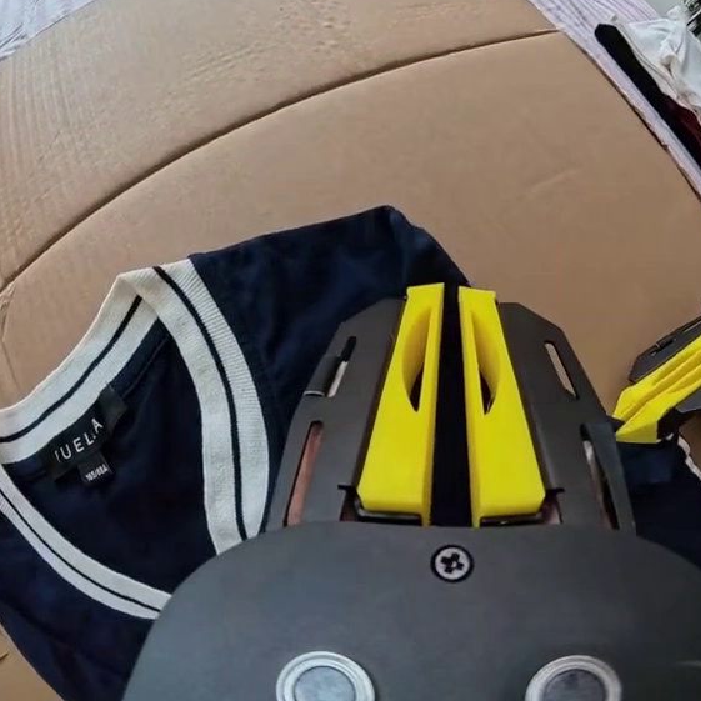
Operator: I need to know: is the point at <186, 109> over 7 inches from the camera? Return a boolean.
Robot: True
Operator: In terms of distance to the camera, which is greater: the point at <246, 294> or the point at <460, 118>?
Robot: The point at <460, 118>
Operator: Tell me the distance from the viewpoint to the point at <580, 65>. Give it in inches.
Robot: Approximately 13.8 inches
Operator: Can you tell me whether the point at <506, 21> or the point at <431, 126> is closer to the camera?
Robot: The point at <431, 126>
Operator: Roughly how far is the point at <246, 294> from the point at <460, 118> in the actual scene, in inches?
Robot: Approximately 11.0 inches
Operator: Say the depth of the point at <185, 163>. Give it in inches.
Robot: Approximately 10.1 inches
Operator: Quick check: how far is the point at <185, 163> from the point at <580, 65>, in inches?
Robot: Approximately 23.2 inches
